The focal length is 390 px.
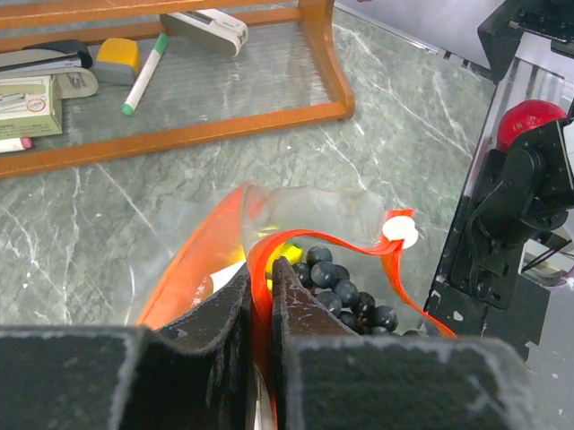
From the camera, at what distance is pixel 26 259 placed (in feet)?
1.22

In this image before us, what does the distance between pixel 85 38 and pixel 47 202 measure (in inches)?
8.32

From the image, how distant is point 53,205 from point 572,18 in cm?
53.5

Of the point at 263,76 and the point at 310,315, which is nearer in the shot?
the point at 310,315

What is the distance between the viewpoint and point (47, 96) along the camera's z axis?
386 mm

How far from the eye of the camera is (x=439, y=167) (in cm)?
48.1

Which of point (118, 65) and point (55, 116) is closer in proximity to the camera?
point (55, 116)

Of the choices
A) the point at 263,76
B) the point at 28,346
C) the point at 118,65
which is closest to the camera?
the point at 28,346

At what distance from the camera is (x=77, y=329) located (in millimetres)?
35

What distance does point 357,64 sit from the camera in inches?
21.03

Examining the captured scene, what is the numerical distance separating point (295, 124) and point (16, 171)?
0.979 ft

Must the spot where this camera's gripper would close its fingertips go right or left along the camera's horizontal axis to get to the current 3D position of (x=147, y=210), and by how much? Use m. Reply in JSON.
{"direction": "left", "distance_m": 0.141}

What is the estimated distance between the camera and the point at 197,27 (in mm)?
461

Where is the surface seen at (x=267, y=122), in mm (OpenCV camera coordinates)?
(-22, -108, 451)

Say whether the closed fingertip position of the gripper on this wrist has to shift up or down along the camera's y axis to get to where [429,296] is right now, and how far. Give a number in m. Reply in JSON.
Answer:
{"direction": "down", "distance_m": 0.068}

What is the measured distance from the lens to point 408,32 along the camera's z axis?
607mm

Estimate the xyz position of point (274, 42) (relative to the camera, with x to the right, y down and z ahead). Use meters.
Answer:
(-0.016, -0.234, 0.524)

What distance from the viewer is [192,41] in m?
0.49

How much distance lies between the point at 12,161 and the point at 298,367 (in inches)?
17.95

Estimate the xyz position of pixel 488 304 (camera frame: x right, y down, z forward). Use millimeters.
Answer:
(214, 95, 410)

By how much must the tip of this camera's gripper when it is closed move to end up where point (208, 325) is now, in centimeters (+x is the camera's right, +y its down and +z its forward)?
(-0.9, 0.5, -6.8)

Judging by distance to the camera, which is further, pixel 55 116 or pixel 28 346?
pixel 55 116

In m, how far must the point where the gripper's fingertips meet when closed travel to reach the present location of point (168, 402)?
0.11

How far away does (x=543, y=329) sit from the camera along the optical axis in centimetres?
40.9

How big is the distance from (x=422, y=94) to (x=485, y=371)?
552 mm

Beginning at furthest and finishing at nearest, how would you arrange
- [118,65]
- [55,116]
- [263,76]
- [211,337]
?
[263,76]
[118,65]
[55,116]
[211,337]

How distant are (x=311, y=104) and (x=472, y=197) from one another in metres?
0.23
